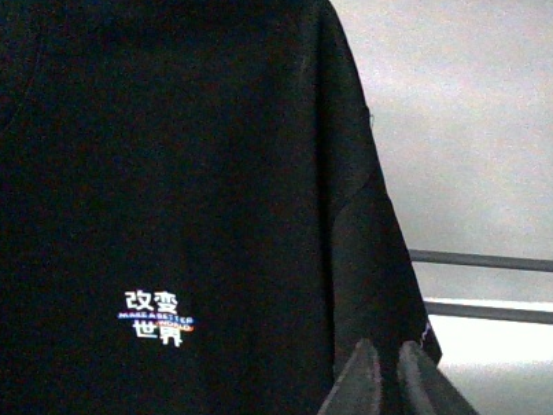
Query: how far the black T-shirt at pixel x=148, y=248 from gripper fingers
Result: 23.9 cm, roughly.
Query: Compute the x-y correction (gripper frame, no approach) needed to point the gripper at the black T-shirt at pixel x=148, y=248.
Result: Shift 11.3 cm left and 8.5 cm down.
